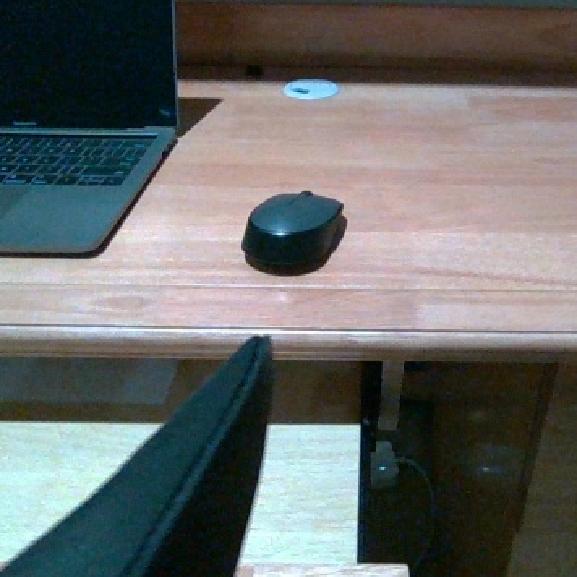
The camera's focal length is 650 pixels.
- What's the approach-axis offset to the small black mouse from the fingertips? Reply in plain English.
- Looks like 28.6 centimetres.
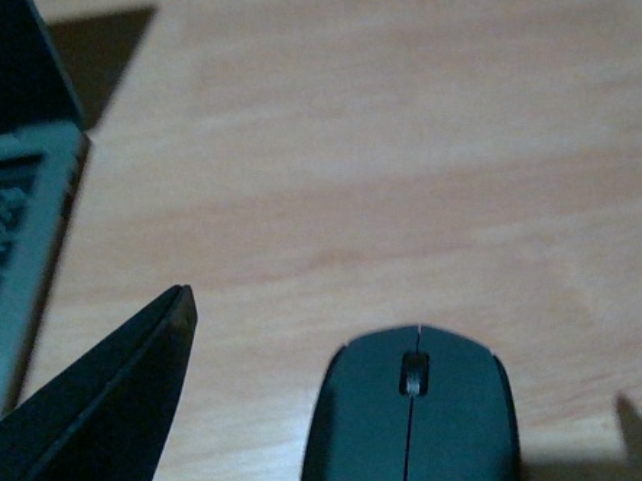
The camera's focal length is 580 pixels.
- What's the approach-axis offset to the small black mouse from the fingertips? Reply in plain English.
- Looks like 2.4 centimetres.
